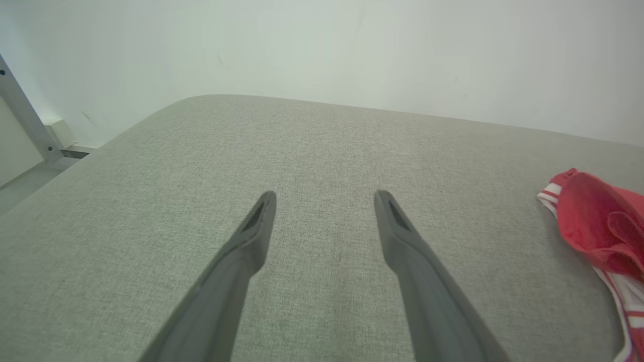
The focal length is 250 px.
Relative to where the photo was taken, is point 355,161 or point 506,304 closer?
point 506,304

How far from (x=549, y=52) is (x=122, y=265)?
2.573ft

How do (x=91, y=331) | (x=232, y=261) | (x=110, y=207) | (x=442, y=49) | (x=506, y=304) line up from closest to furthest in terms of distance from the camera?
(x=232, y=261) < (x=91, y=331) < (x=506, y=304) < (x=110, y=207) < (x=442, y=49)

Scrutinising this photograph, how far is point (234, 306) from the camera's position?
2.79 inches

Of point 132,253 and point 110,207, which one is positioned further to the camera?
point 110,207

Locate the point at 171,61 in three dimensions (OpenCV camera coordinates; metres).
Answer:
(-0.359, -0.310, 0.563)

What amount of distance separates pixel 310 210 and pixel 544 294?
0.186m

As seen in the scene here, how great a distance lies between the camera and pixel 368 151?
0.287 m

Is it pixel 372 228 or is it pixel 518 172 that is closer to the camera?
pixel 372 228

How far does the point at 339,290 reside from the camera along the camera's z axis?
0.544 ft

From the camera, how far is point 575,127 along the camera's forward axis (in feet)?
1.876

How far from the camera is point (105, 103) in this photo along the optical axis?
0.638m

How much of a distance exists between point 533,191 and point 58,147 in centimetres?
109.2

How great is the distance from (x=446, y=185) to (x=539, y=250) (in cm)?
9.2

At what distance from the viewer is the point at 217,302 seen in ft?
0.210

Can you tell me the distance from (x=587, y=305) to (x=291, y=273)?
216 millimetres

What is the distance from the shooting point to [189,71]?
0.576 meters

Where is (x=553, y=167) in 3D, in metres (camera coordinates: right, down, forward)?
(0.287, -0.030, 0.293)

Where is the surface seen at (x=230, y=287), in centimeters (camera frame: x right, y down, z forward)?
(-2.6, 2.8, 6.9)

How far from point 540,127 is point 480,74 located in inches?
8.70

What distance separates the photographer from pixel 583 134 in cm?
57.8

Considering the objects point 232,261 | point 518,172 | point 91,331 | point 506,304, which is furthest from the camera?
point 518,172

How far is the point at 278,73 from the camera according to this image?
1.860 ft
